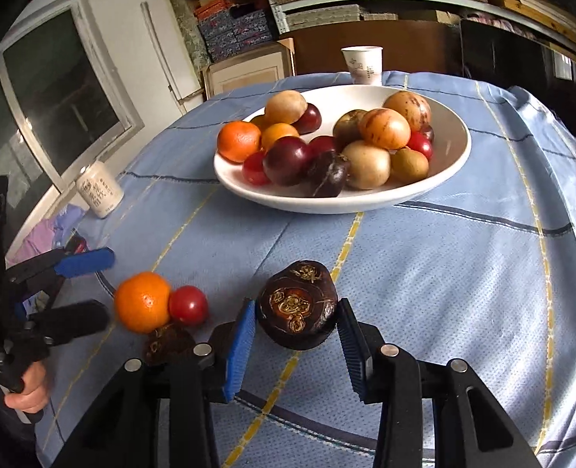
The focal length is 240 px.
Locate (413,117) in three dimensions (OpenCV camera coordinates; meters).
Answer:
(0.101, -0.096, 0.159)

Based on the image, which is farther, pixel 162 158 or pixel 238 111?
pixel 238 111

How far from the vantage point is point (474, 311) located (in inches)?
4.05

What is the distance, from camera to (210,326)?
14.6 cm

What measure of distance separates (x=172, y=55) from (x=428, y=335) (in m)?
1.76

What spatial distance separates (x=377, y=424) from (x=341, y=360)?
42 millimetres

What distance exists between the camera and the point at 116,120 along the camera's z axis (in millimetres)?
1034

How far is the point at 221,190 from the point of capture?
0.25m

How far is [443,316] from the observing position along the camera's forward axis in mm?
109

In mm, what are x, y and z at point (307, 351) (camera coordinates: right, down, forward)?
(10, 65, 121)

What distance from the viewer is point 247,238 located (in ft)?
0.62

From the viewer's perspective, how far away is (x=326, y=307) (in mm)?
110

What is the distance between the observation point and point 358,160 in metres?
0.16

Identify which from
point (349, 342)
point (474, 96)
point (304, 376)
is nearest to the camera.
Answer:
point (349, 342)

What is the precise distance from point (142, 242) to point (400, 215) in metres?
0.26

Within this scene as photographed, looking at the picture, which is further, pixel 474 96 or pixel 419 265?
pixel 474 96

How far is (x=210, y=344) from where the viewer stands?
0.262 ft

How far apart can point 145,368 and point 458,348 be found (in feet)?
0.48

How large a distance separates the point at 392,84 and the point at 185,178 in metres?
0.40

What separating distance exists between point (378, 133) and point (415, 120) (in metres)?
0.04

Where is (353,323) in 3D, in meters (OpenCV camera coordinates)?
(0.028, 0.038, 0.095)

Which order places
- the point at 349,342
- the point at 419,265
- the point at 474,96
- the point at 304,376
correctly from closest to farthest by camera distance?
the point at 349,342, the point at 304,376, the point at 419,265, the point at 474,96
